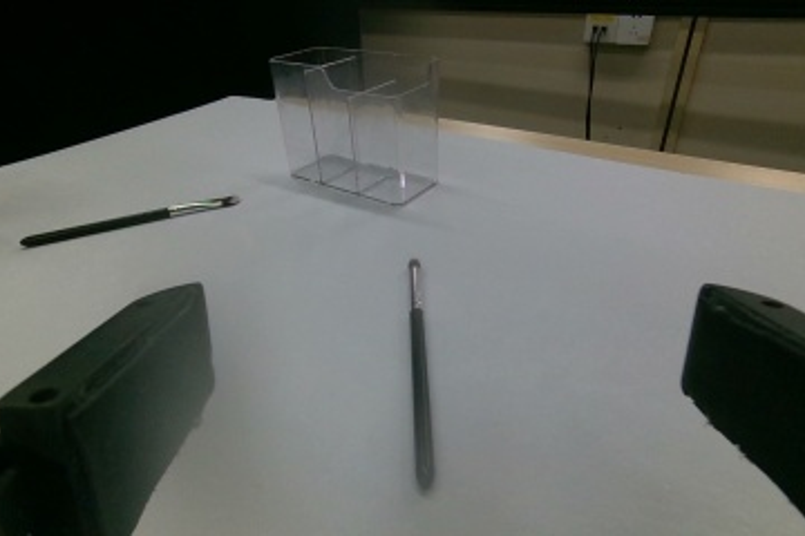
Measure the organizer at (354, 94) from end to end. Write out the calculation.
Physical size ≈ 13.0 cm
Edges: (282, 126), (437, 126)
Size in pixels = 437 − 282 = 155 px
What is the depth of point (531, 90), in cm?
152.0
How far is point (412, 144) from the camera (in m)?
0.363
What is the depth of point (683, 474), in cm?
18.1
